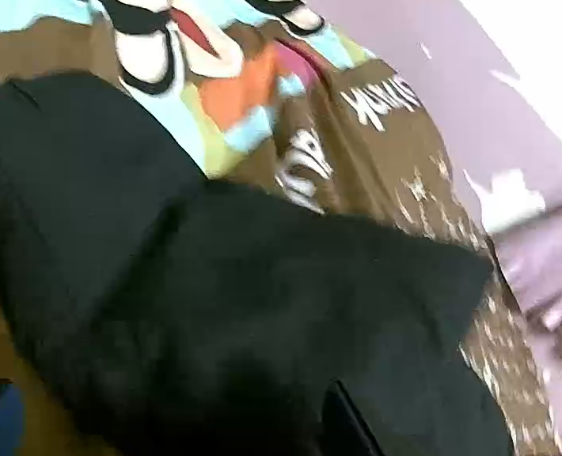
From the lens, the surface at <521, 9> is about 97 cm away.
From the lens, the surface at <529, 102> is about 104 cm away.
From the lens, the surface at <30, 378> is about 14 cm away.
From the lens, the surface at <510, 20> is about 99 cm away.
